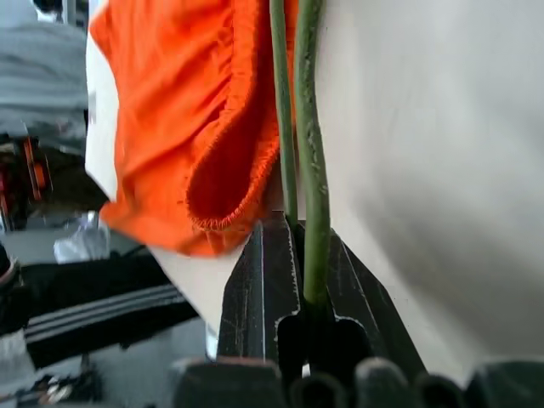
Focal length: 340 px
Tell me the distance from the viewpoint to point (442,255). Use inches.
4.0 in
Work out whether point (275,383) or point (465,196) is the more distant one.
point (465,196)
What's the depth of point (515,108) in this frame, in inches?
3.3 in
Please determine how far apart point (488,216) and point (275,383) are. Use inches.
3.1 in
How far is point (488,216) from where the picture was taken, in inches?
3.6 in
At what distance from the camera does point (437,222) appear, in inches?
4.0 in
